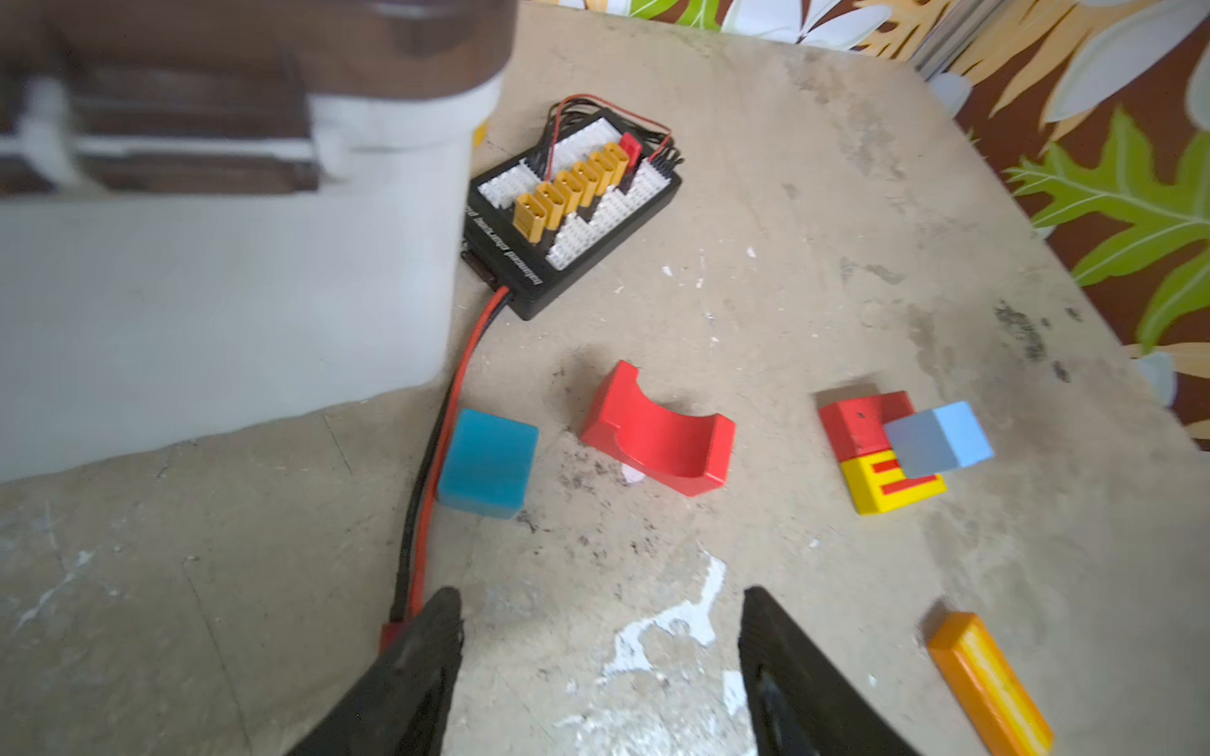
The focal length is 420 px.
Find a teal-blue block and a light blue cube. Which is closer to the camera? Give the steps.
Teal-blue block: pixel (489, 458), depth ≈ 15.2 cm
Light blue cube: pixel (939, 439), depth ≈ 21.6 cm
Comparison: 15.2 < 21.6
Closer to the camera: teal-blue block
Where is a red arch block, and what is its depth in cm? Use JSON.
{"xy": [678, 447], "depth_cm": 19.3}
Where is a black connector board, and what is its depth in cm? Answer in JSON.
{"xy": [510, 263], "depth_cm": 20.1}
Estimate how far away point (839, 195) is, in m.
0.353
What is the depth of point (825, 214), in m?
0.335
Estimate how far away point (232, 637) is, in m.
0.134
